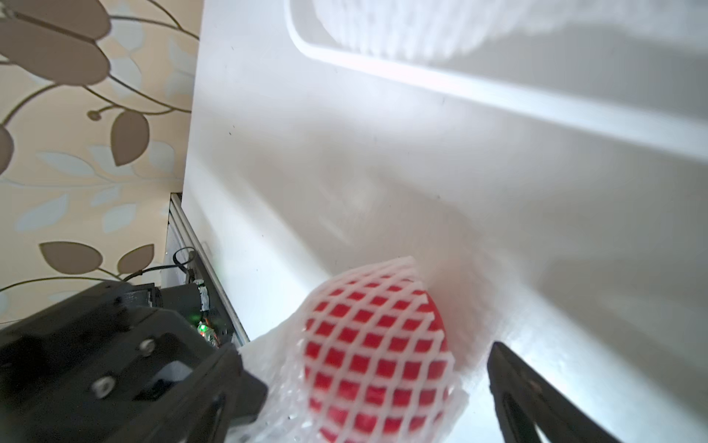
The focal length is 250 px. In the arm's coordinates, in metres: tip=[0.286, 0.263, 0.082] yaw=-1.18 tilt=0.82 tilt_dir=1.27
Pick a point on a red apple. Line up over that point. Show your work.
Red apple: pixel (375, 345)
Going straight down, the gripper lands at: (396, 335)
Offset right in the image: about -0.005 m
Offset up in the image: about -0.002 m
Image right, in the arm's axes = (cos(yaw), sin(yaw)) = (cos(-1.18), sin(-1.18)) = (0.381, -0.925)
Image up, in the arm's axes = (-sin(yaw), cos(yaw)) = (0.925, 0.381)
Move = offset right * image right + offset up * image up = -0.005 * (0.381, -0.925) + (-0.002) * (0.925, 0.381) = (-0.004, 0.004) m
Target = tip + move = (0.286, 0.263) + (-0.004, 0.004) = (0.282, 0.267) m
Distance to move = sqrt((-0.004)^2 + 0.004^2) = 0.006 m
Already lined up (within 0.02 m)? 0.006 < 0.02, so yes
